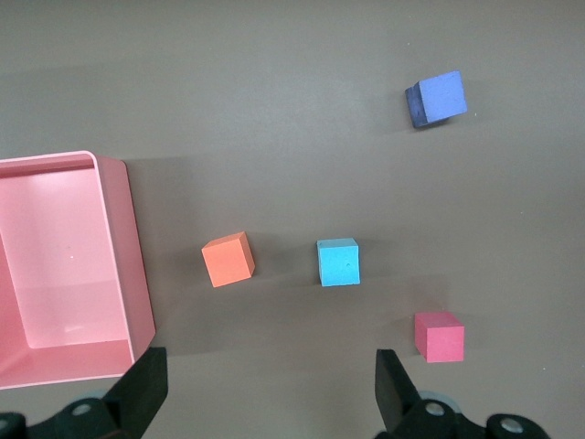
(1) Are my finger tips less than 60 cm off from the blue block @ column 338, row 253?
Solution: yes
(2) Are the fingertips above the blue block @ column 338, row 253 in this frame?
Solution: no
